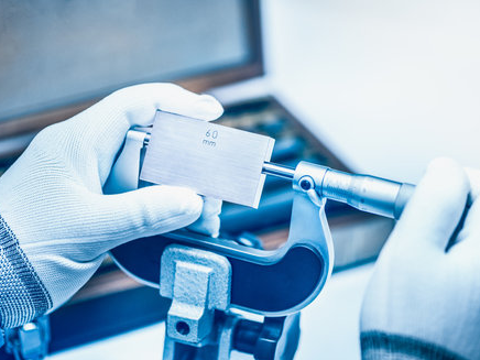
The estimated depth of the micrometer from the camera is 449 mm.
